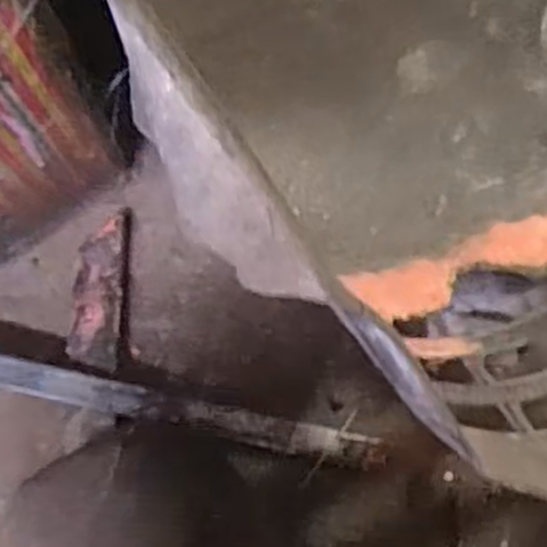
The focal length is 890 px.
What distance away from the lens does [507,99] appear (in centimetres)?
45.3

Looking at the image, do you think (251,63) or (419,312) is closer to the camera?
(419,312)

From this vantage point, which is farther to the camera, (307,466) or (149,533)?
(307,466)

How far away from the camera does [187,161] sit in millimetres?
233

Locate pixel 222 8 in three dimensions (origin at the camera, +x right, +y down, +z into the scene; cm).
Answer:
(-2.9, -15.0, 50.4)

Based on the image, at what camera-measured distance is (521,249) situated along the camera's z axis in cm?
40.6

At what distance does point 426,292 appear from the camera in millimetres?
398

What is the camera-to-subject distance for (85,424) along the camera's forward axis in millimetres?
471

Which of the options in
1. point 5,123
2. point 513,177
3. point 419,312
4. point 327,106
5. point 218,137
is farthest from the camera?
point 327,106

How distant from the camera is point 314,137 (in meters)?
0.47

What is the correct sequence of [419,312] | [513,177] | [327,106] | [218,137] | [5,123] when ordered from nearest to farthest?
[218,137]
[5,123]
[419,312]
[513,177]
[327,106]

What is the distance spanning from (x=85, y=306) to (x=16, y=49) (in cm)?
19.8

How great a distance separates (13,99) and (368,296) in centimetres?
16.8

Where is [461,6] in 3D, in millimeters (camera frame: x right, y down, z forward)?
(102, -144, 483)

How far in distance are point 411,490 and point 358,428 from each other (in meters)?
0.04

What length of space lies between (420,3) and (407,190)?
0.12 m

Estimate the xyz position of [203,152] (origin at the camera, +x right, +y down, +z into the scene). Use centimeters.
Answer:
(-1.8, -3.2, 23.3)

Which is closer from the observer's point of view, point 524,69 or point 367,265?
point 367,265

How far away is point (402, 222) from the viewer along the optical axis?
1.423 feet

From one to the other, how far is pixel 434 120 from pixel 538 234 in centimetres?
8.9

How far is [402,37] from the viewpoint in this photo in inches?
19.14

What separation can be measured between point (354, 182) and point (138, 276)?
0.13 m

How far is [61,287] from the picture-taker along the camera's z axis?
482 millimetres
